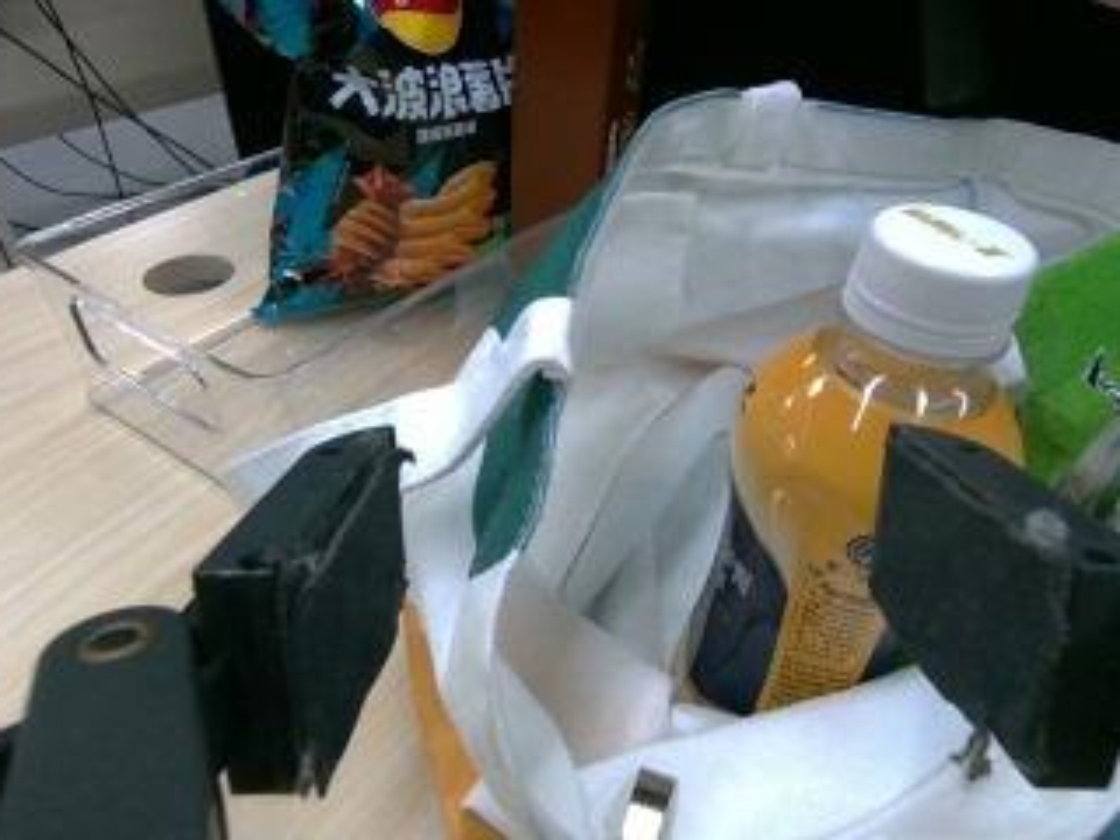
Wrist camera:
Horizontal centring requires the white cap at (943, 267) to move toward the left.
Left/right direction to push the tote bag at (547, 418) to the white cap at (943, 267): right.
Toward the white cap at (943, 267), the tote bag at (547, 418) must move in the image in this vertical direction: up.
